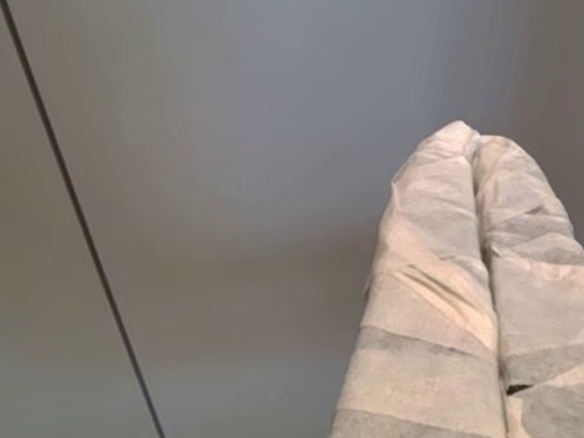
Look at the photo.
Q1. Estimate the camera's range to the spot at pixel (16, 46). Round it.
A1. Roughly 20 inches.

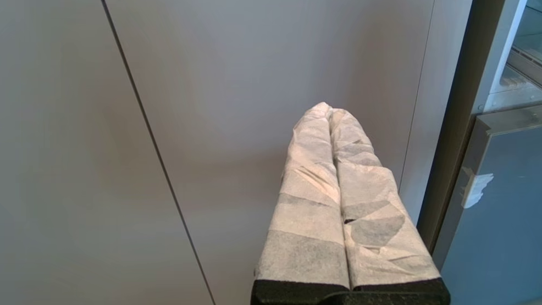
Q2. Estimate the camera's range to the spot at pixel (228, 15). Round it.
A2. Roughly 18 inches.

